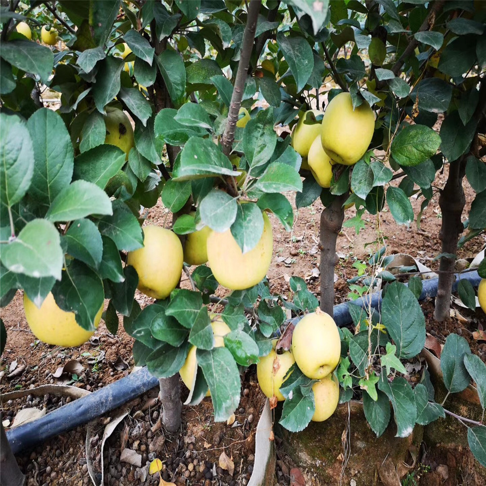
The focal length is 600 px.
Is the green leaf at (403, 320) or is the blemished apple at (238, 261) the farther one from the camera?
The green leaf.
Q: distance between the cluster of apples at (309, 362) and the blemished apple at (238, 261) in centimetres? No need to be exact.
22cm.
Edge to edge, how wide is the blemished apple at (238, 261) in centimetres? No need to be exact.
7cm.
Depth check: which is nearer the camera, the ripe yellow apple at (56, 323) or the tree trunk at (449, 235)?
The ripe yellow apple.
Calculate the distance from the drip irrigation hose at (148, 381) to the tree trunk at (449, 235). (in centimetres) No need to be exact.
58cm.
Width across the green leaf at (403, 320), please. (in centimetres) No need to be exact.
6cm.
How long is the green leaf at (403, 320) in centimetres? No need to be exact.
11cm.
